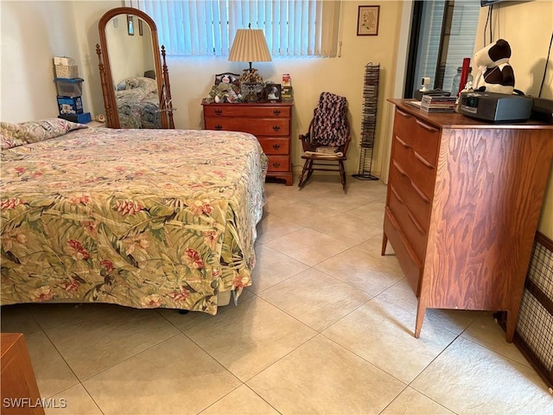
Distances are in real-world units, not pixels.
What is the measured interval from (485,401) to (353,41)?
11.6ft

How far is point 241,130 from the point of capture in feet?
13.4

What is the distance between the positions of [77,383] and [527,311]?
6.51 feet

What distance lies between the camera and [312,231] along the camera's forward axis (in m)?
3.08

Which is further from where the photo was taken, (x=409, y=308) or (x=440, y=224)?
(x=409, y=308)

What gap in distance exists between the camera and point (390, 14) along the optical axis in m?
3.94

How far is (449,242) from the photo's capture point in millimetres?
1735

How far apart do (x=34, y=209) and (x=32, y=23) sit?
7.41 ft

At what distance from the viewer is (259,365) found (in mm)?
1726

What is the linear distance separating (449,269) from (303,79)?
3015mm

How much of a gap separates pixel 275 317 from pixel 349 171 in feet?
9.38

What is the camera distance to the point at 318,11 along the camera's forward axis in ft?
13.0

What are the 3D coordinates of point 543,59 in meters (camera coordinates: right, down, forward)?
(1.18, -0.65, 1.74)

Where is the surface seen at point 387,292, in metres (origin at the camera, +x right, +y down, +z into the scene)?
(0.64, 0.49, 2.28)

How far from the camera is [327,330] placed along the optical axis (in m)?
1.95

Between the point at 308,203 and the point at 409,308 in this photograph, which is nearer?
the point at 409,308

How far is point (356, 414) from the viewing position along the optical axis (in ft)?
4.88

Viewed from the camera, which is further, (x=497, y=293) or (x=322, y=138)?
(x=322, y=138)

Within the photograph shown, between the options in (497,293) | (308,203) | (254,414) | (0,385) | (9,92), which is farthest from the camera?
(308,203)

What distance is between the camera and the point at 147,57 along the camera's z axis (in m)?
3.91

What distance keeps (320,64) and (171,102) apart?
1.65m

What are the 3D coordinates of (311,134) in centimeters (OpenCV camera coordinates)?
(37, -78, 422)

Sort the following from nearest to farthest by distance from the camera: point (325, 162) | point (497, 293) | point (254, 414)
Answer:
point (254, 414), point (497, 293), point (325, 162)
